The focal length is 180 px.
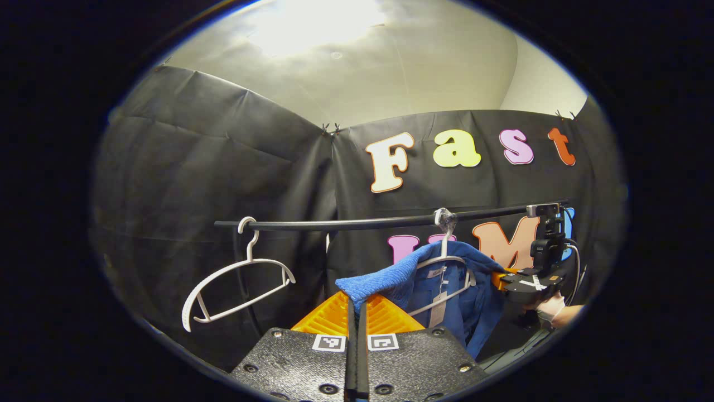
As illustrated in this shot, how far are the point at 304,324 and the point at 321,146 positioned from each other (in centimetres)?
99.1

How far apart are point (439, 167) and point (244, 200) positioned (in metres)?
0.789

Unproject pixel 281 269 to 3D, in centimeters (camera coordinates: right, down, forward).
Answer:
(-29.5, 29.4, 61.2)

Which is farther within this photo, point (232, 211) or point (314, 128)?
point (314, 128)

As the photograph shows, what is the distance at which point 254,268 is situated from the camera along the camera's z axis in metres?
0.513

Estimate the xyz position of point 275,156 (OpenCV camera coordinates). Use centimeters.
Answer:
(-33.5, -22.5, 66.2)

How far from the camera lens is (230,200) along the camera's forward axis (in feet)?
1.536

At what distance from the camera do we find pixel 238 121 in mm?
494

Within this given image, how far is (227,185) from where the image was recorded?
463mm

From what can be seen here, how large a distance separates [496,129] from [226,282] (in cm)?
132.9

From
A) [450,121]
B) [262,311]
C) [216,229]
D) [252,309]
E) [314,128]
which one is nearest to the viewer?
[252,309]

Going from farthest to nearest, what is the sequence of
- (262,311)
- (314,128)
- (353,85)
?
(353,85) → (314,128) → (262,311)

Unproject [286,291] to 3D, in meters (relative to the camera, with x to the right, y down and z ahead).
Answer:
(-0.289, 0.411, 0.618)

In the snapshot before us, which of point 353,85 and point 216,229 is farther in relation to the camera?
point 353,85

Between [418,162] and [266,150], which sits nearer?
[266,150]

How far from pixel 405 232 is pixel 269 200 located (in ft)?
1.916

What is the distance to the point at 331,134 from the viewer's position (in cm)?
105.1

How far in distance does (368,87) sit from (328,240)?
1.631 metres

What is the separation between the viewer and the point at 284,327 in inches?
21.63

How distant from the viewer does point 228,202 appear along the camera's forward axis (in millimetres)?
462

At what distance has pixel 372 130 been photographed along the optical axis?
93.7cm

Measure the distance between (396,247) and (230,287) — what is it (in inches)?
27.14

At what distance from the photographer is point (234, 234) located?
26.2 cm
